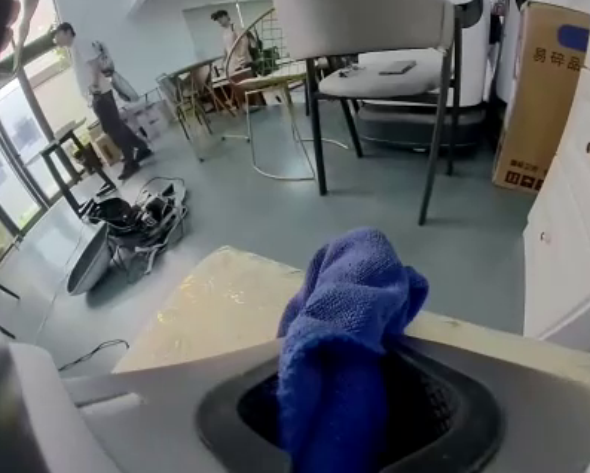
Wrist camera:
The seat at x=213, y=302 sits 16.7 cm from the camera.
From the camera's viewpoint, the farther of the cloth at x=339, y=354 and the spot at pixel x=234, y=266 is the spot at pixel x=234, y=266.
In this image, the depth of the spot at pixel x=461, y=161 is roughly 80.9 cm.
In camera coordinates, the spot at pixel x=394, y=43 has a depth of 33.7 cm.
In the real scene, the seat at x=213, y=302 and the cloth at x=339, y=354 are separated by 11.9 cm, point to point.
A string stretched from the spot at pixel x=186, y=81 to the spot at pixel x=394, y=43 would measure 272.2 cm.
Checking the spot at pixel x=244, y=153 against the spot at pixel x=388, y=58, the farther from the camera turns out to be the spot at pixel x=244, y=153.
